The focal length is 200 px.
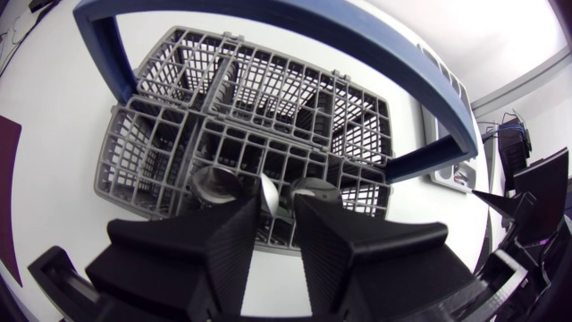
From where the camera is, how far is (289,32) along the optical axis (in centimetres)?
32.8

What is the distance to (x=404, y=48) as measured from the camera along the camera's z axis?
1.78 inches

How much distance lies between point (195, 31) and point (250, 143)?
107 millimetres

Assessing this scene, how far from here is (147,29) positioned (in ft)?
0.834

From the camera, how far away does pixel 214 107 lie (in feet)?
0.427

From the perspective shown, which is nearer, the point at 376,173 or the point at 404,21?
the point at 376,173

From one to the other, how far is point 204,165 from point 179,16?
0.317 meters

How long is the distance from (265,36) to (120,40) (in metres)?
0.280

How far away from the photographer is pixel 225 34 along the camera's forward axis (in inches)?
5.68

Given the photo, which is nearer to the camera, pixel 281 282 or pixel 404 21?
pixel 281 282

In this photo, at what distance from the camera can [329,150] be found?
142 mm

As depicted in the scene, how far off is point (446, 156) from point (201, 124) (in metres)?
0.156

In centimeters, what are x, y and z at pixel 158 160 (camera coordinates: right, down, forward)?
(-13.6, 1.7, 20.3)

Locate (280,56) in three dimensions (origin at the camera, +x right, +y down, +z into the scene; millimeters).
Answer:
(2, -73, 154)

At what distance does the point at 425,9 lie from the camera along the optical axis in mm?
431

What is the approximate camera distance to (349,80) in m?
0.165

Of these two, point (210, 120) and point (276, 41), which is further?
point (276, 41)
